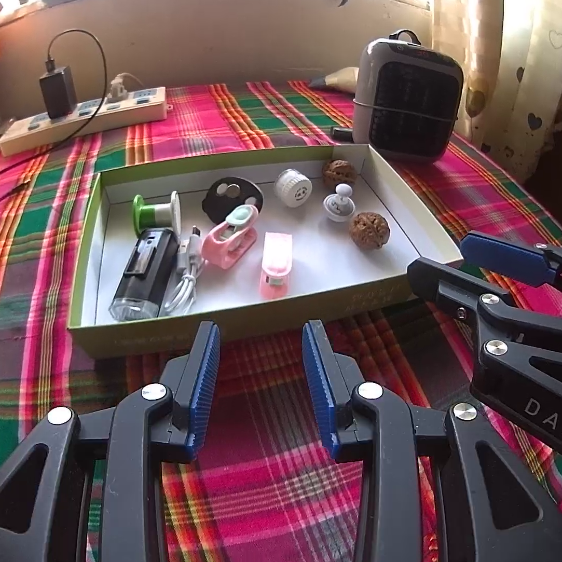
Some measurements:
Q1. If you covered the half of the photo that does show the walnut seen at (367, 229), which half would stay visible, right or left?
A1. left

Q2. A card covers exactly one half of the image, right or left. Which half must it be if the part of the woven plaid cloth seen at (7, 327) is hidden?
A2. left

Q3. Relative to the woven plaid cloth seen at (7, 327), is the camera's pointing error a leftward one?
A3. no

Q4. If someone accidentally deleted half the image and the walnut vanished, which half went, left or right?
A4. right

